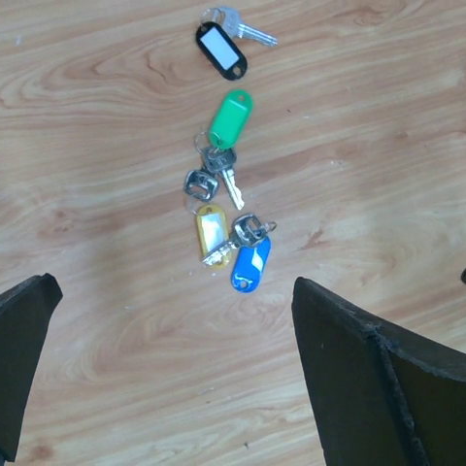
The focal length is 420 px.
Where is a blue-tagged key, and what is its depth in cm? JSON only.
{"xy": [250, 264], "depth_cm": 31.9}
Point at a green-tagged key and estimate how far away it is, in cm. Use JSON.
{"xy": [229, 118], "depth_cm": 31.4}
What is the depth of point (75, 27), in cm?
30.5
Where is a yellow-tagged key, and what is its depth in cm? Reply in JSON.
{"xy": [210, 233], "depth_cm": 31.5}
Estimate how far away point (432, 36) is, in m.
0.335
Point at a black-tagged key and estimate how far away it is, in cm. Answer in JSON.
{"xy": [221, 49], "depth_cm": 31.2}
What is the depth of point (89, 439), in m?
0.313
